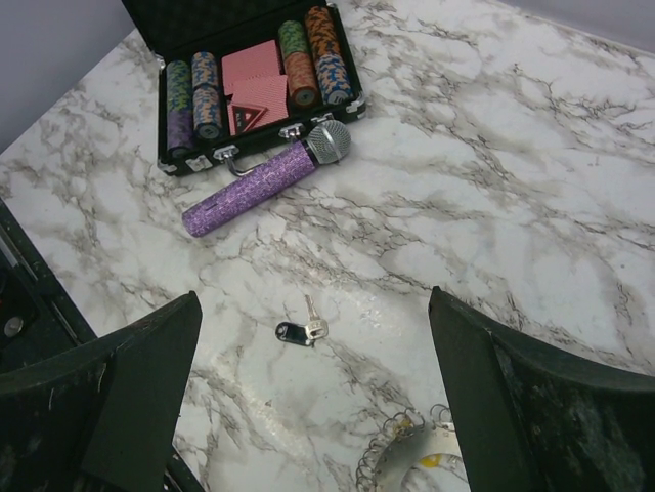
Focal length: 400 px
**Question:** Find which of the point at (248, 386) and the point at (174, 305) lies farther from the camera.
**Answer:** The point at (248, 386)

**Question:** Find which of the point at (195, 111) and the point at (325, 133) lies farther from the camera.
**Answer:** The point at (195, 111)

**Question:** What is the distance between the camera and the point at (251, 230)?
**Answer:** 523 millimetres

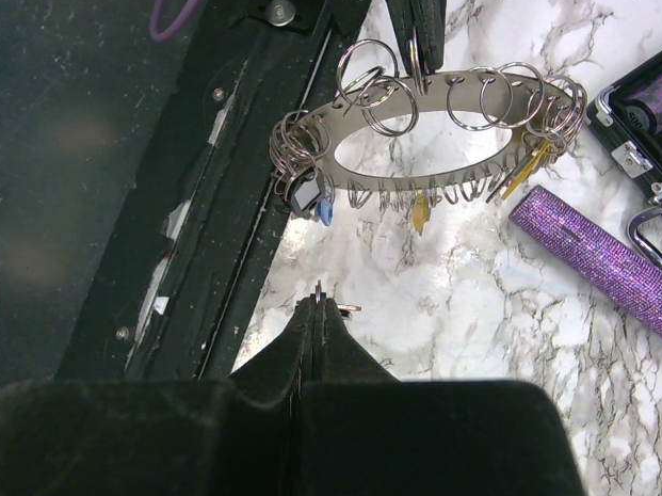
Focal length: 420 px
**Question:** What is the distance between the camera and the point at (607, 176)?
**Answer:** 362 millimetres

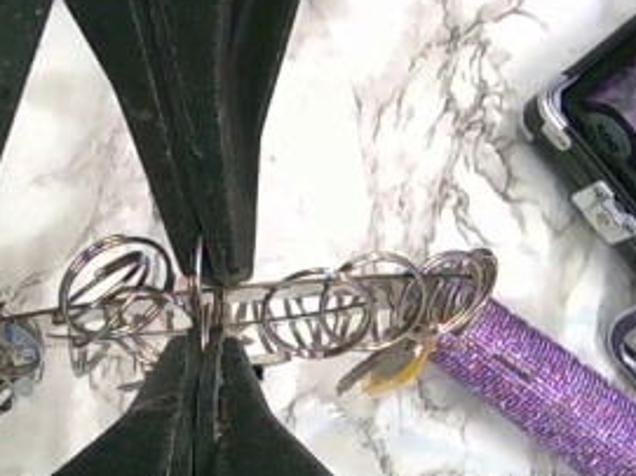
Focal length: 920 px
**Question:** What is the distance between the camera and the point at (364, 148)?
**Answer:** 422 millimetres

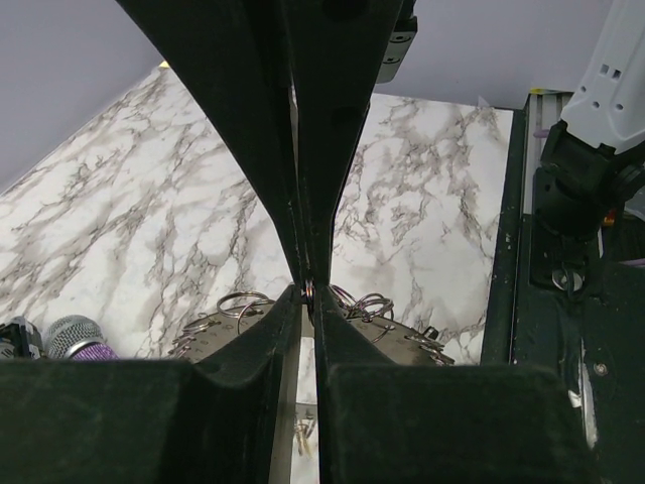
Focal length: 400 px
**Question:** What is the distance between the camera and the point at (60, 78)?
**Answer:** 656 millimetres

